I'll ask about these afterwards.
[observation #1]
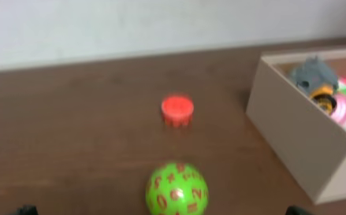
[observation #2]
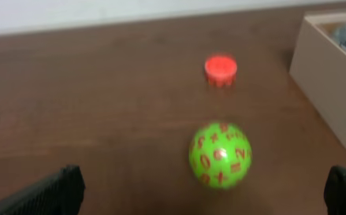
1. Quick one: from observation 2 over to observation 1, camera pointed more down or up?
Up
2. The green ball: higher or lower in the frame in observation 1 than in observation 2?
Lower
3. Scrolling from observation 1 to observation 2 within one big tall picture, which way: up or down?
Down
